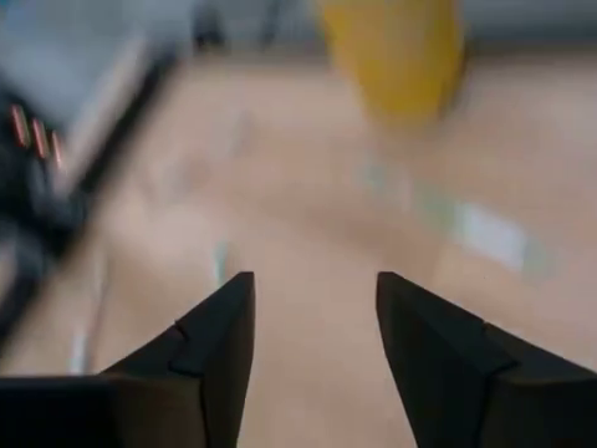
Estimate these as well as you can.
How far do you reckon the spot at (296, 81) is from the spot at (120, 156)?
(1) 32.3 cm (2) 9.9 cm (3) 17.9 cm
1
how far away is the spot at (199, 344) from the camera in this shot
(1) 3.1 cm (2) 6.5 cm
2
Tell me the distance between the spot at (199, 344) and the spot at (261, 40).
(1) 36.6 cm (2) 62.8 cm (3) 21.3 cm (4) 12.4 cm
2
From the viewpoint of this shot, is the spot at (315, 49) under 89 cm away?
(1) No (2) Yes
2
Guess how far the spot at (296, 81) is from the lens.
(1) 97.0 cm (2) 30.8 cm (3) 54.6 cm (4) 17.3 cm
3
